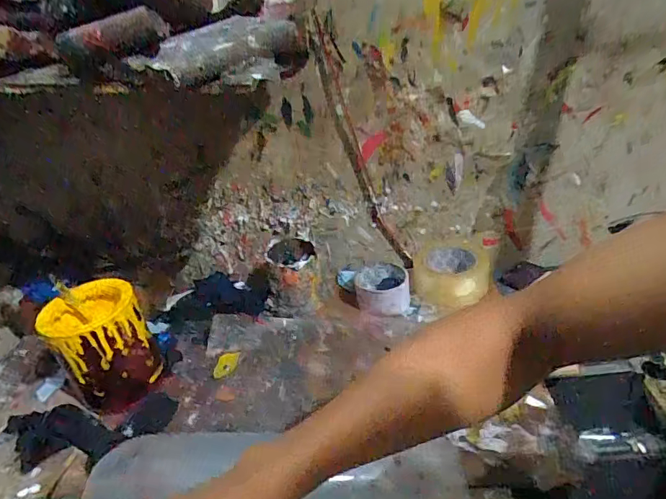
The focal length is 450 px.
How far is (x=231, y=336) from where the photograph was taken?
0.675m

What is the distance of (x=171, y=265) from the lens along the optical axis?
81.7 cm

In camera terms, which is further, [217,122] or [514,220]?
[514,220]

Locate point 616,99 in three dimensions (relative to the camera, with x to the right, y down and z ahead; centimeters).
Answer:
(39.6, -20.9, 63.4)

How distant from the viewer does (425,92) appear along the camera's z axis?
0.668 m

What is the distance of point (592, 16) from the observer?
56.3 cm

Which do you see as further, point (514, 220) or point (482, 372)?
point (514, 220)

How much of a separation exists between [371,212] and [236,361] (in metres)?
0.322

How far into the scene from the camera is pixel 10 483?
20.25 inches

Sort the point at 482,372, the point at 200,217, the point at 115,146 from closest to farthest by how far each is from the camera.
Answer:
the point at 482,372 < the point at 115,146 < the point at 200,217

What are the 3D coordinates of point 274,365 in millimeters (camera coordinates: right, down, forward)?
(-80, 160, 625)

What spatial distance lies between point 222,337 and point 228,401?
4.45 inches

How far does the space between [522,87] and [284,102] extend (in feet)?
1.097

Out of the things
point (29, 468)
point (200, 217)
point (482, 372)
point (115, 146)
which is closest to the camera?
point (482, 372)

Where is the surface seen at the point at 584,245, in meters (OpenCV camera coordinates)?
(0.416, -0.007, 0.751)

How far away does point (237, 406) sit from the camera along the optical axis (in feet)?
1.889

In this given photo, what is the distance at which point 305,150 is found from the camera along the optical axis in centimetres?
73.3

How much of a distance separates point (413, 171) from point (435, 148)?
0.161ft

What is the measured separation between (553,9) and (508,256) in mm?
375

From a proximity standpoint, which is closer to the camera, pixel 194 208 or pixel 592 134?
pixel 592 134

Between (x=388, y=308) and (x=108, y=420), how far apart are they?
0.404 metres

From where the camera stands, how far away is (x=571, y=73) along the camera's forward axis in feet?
2.006

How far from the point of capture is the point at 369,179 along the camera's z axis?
0.745 m
